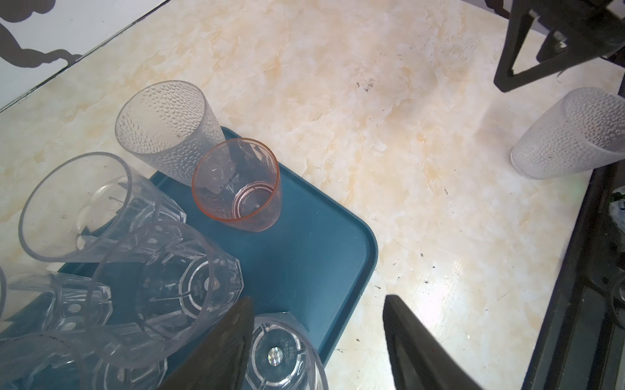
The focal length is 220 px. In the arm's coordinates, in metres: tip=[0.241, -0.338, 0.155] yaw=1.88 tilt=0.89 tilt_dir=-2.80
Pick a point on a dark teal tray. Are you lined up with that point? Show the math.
Dark teal tray: pixel (321, 253)
Spot straight below the gripper: (319, 299)
Gap right in the image ≈ 0.002 m
Gap up in the image ≈ 0.042 m
Image right, in the arm's axes = (cos(yaw), sin(yaw)) = (cos(1.88), sin(1.88)) = (-0.304, 0.953)
Image up, in the arm's axes = (-sin(yaw), cos(yaw)) = (-0.953, -0.304)
Move = gap right × image right + gap up × image up = 0.002 × (-0.304, 0.953) + 0.042 × (-0.953, -0.304) = (-0.041, -0.011) m
New position = tip + move = (0.241, -0.338) + (-0.041, -0.011) = (0.200, -0.349) m
Length of the move = √((-0.041)² + (-0.011)²) = 0.042 m
Lined up (within 0.02 m)? 0.042 ≥ 0.02, so no
